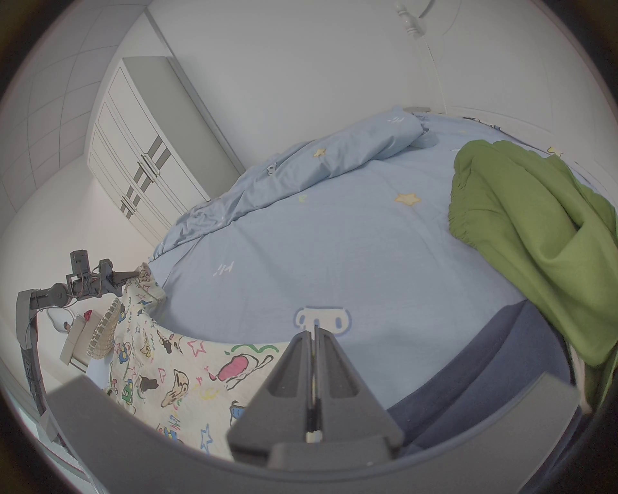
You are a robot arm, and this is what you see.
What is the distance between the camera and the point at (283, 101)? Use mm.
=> 1008
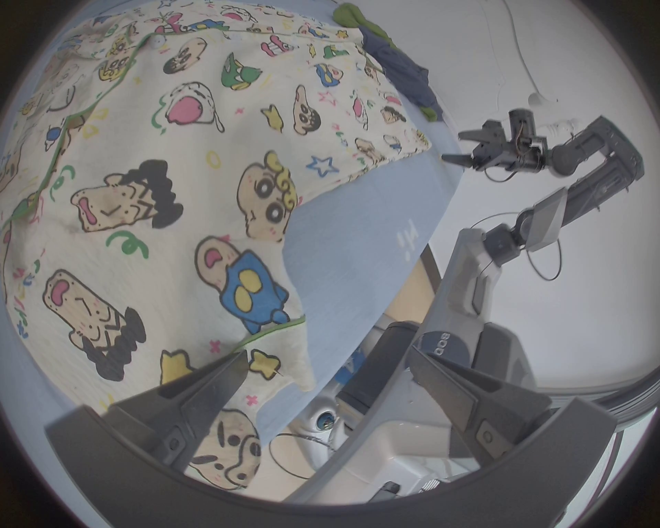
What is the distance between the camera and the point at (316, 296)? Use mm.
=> 119
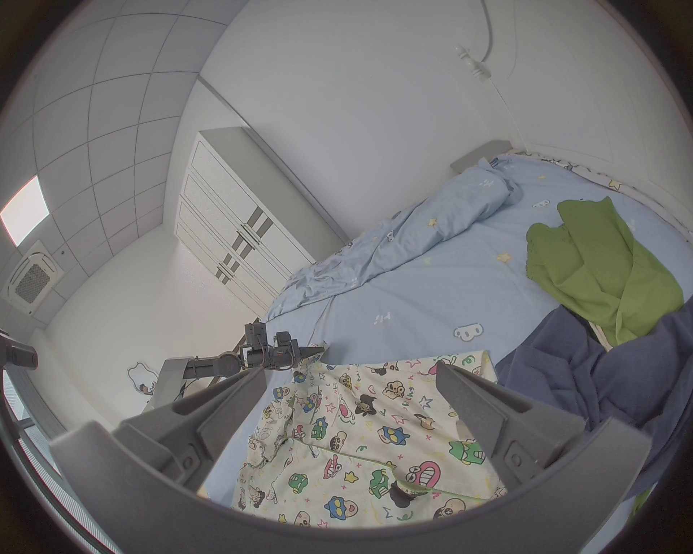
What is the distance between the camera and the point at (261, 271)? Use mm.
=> 1807
